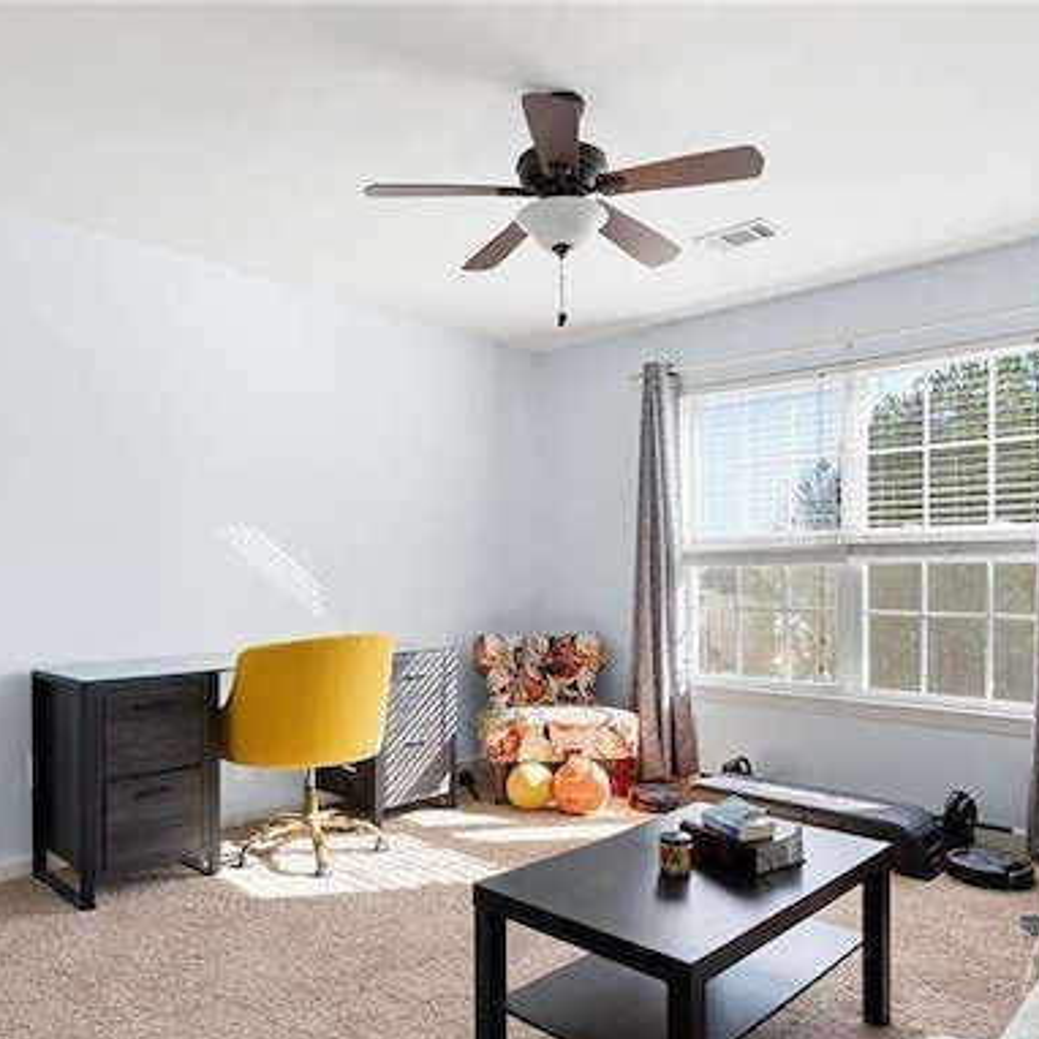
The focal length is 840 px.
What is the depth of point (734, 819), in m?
2.01
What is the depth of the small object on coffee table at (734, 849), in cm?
197.8
